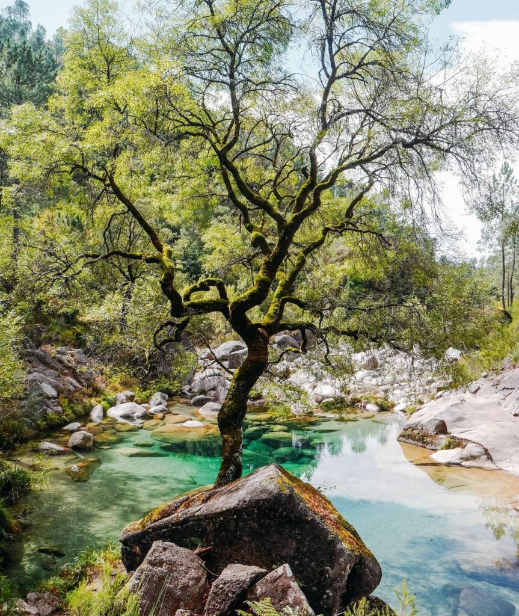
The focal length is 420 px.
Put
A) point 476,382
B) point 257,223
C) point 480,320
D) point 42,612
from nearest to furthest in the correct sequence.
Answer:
1. point 42,612
2. point 480,320
3. point 257,223
4. point 476,382

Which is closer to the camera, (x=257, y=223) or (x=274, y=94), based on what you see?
(x=274, y=94)

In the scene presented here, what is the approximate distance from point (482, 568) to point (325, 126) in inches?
290

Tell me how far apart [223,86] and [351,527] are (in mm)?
7195

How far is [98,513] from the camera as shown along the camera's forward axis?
26.3 ft

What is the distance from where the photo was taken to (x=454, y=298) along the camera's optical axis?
22.7 feet

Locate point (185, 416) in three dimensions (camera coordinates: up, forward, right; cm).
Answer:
(-417, 1614, -284)

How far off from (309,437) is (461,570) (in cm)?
772

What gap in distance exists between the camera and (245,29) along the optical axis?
717 centimetres

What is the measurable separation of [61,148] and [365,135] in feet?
16.4

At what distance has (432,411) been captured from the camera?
1338cm

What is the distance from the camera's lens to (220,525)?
4672 millimetres

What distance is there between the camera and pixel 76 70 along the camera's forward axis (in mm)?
13227

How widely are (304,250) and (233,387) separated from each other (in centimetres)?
287

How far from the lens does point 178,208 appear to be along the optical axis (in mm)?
10148

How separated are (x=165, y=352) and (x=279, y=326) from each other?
75.8 inches

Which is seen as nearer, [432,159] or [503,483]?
[432,159]

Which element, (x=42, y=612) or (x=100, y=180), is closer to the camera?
(x=42, y=612)

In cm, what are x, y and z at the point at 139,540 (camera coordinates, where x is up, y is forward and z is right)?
(-282, 510, -146)

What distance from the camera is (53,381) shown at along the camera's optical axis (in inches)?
588

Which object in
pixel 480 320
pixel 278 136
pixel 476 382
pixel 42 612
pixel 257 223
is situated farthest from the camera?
pixel 476 382

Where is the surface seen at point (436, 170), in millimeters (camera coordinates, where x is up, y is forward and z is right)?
(2576, 7883, 3314)

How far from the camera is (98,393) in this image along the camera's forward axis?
667 inches
